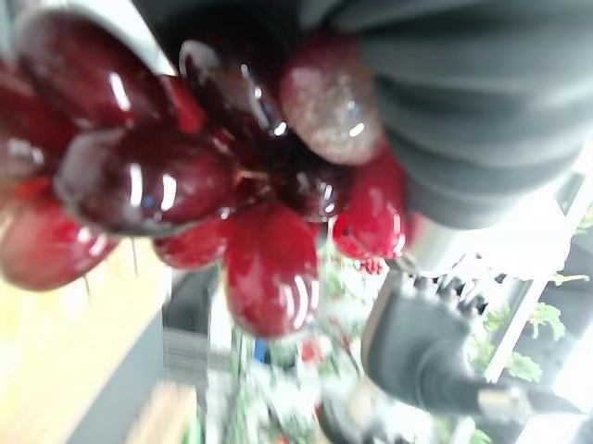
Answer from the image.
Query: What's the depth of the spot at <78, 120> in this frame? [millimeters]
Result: 71
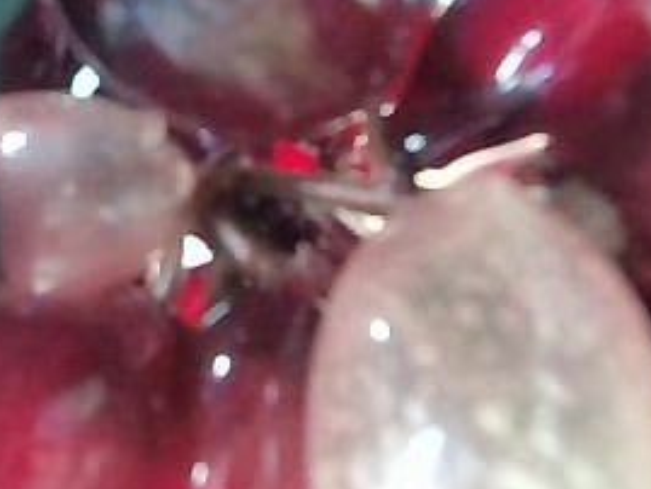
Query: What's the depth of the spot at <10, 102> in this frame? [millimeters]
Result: 73
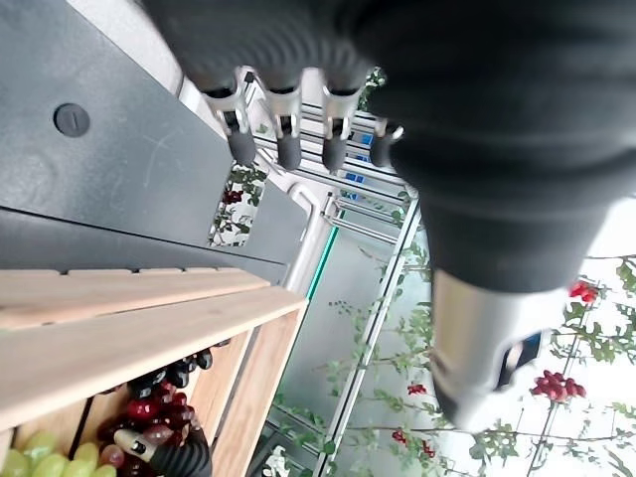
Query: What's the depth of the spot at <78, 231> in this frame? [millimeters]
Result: 257
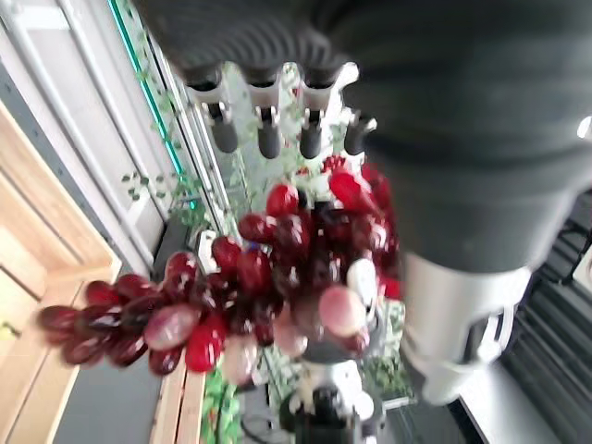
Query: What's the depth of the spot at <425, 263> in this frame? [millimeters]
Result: 73
